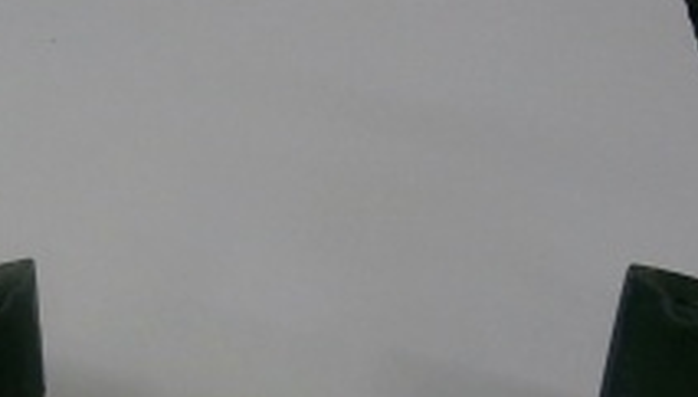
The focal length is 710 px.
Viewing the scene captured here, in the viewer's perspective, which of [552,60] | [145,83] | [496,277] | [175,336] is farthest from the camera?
[552,60]

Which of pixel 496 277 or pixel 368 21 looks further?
pixel 368 21

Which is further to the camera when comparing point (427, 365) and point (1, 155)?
point (1, 155)

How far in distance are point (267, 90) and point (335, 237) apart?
0.215 ft

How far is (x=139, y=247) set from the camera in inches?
6.55

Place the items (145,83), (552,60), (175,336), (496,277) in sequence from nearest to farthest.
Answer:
(175,336), (496,277), (145,83), (552,60)

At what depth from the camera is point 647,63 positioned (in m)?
0.275

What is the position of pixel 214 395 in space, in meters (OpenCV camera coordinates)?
(-0.027, 0.040, 0.140)

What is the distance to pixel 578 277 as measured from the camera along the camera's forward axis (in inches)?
7.29

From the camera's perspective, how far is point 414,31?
0.267 m

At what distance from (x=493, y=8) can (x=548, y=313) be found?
0.500ft

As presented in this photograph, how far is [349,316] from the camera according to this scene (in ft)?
0.532

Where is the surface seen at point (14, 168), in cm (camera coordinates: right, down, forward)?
(-8.8, -0.8, 17.9)

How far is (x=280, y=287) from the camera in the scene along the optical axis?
165mm

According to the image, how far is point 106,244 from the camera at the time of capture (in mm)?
165

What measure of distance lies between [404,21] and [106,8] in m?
0.107

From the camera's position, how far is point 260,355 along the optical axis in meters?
0.149

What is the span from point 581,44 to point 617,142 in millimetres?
60

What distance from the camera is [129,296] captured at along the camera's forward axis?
0.155m

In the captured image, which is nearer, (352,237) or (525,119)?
(352,237)

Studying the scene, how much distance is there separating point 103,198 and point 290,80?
0.258 ft

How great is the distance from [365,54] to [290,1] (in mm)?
41

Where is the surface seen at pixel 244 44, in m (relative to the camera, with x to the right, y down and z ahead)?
(-0.036, -0.051, 0.242)
